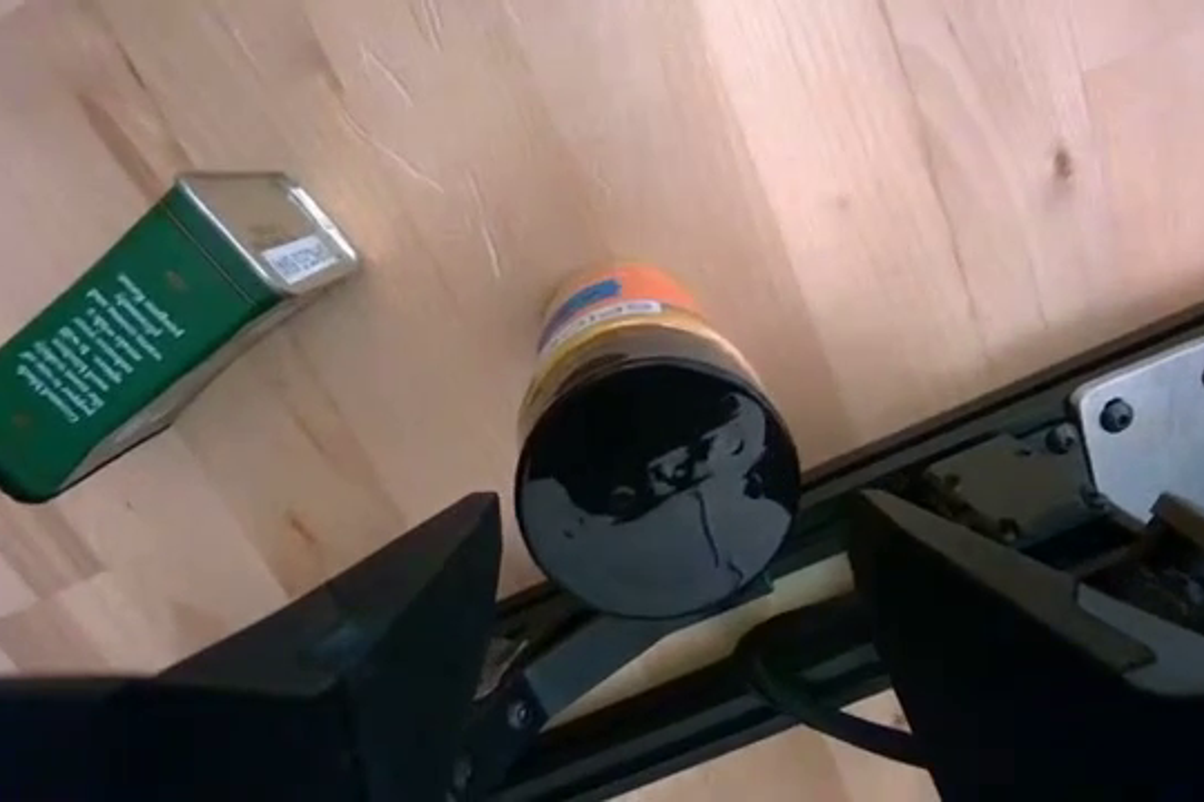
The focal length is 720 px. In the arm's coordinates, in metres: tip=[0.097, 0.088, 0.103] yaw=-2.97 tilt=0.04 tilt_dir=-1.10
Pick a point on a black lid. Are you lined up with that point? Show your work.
Black lid: at (652, 455)
Going straight down, the gripper lands at: (684, 513)
Offset right in the picture ≈ -0.006 m
Offset up in the picture ≈ 0.009 m
Picture right, in the arm's axes = (cos(yaw), sin(yaw)) = (cos(-2.97), sin(-2.97)) = (-0.985, -0.171)
Picture up, in the arm's axes = (-sin(yaw), cos(yaw)) = (0.171, -0.985)
Move = offset right · picture right + offset up · picture up = -0.006 · (-0.985, -0.171) + 0.009 · (0.171, -0.985) = (0.007, -0.008) m
Goal = tip + move = (0.097, 0.088) + (0.007, -0.008) = (0.104, 0.080) m
Distance to move = √(0.007² + (-0.008)²) = 0.011 m
Lined up (within 0.02 m)? 0.011 < 0.02, so yes
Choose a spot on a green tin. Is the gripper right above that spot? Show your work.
Green tin: at (121, 335)
Going straight down, the gripper lands at: (684, 513)
Offset right in the picture ≈ -0.115 m
Offset up in the picture ≈ 0.019 m
Picture right, in the arm's axes = (cos(yaw), sin(yaw)) = (cos(-2.97), sin(-2.97)) = (-0.985, -0.171)
Picture up, in the arm's axes = (-sin(yaw), cos(yaw)) = (0.171, -0.985)
Move = offset right · picture right + offset up · picture up = -0.115 · (-0.985, -0.171) + 0.019 · (0.171, -0.985) = (0.117, 0.001) m
Goal = tip + move = (0.097, 0.088) + (0.117, 0.001) = (0.214, 0.089) m
Distance to move = √(0.117² + 0.001²) = 0.117 m
Lined up (within 0.02 m)? 0.117 ≥ 0.02, so no
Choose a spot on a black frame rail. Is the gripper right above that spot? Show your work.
Black frame rail: at (979, 435)
Going straight down, the gripper lands at: (684, 513)
Offset right in the picture ≈ 0.093 m
Offset up in the picture ≈ -0.022 m (measured parallel to the ground, though from here the point appears above the landing spot)
Picture right, in the arm's axes = (cos(yaw), sin(yaw)) = (cos(-2.97), sin(-2.97)) = (-0.985, -0.171)
Picture up, in the arm's axes = (-sin(yaw), cos(yaw)) = (0.171, -0.985)
Move = offset right · picture right + offset up · picture up = 0.093 · (-0.985, -0.171) + (-0.022) · (0.171, -0.985) = (-0.095, 0.006) m
Goal = tip + move = (0.097, 0.088) + (-0.095, 0.006) = (0.002, 0.094) m
Distance to move = √((-0.095)² + 0.006²) = 0.095 m
Lined up (within 0.02 m)? 0.095 ≥ 0.02, so no
